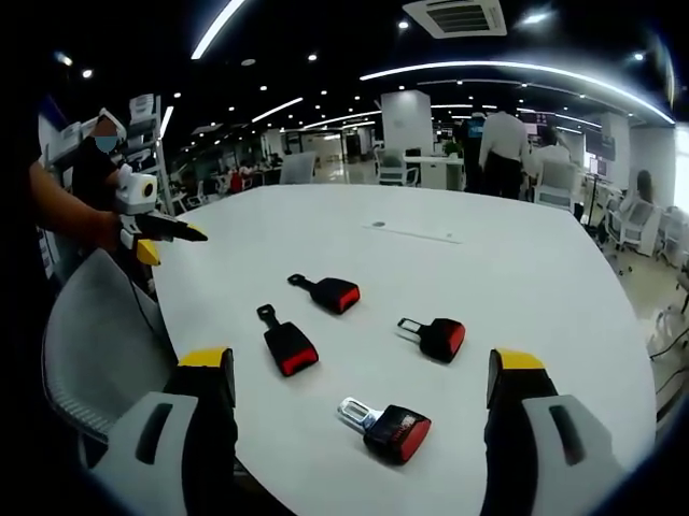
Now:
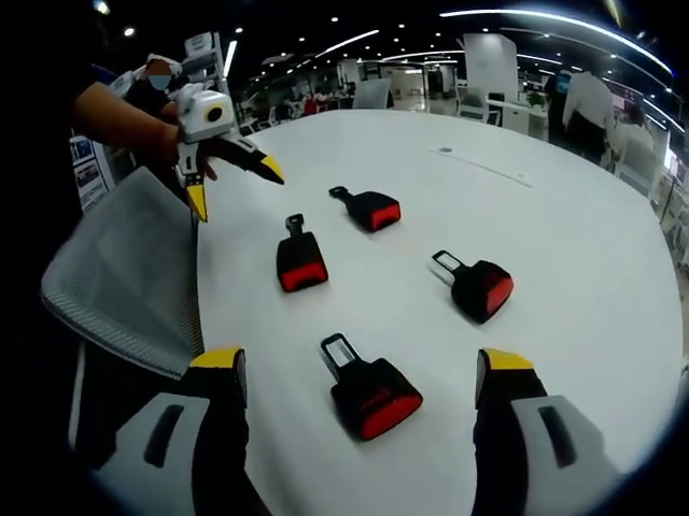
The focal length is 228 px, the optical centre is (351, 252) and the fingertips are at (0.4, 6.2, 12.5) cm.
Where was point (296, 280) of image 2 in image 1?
[293, 365]
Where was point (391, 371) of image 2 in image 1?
[402, 410]
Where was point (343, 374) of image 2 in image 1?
[366, 426]
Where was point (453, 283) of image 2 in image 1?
[420, 340]
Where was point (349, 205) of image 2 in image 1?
[312, 292]
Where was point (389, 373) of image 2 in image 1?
[401, 411]
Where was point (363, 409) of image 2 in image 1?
[395, 440]
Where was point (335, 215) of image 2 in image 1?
[303, 303]
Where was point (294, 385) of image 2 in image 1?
[328, 447]
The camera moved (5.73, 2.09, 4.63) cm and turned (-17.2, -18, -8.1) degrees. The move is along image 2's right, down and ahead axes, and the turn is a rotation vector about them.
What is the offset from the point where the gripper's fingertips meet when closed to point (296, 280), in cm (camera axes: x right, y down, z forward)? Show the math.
In image 1: (293, 365)
Lens distortion: too large to triangulate
Estimated depth ≈ 22.6 cm
Right of the camera ≈ -5.6 cm
Down from the camera ≈ 2.8 cm
From the fingertips = (right, down, depth) − fingertips = (-5.6, 2.8, 22.6) − (0.4, 6.2, 12.5) = (-6.0, -3.4, 10.1) cm
Between the fingers? no
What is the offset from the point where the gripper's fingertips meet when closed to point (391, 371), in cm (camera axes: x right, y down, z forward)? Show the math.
In image 1: (402, 410)
Lens distortion: large, but it mostly cancels out here
Corrected for the turn = (402, 410) rotated by (17.2, 18, 8.1) degrees = (453, 344)
Disparity in x = 453 − 391 = 62 px
Pixels from centre = 453 − 351 = 102 px
Depth = (focal length × move right − pixels from centre × move ahead) ÷ disparity = (228 × 5.73 − 102 × 4.63) ÷ 62 = (1306.44 − 472.26) ÷ 62 = 834.18 ÷ 62 = 13.5 cm
Right of the camera ≈ 2.7 cm
Down from the camera ≈ 7.9 cm
From the fingertips = (right, down, depth) − fingertips = (2.7, 7.9, 13.5) − (0.4, 6.2, 12.5) = (2.3, 1.7, 1.0) cm
Between the fingers? maybe
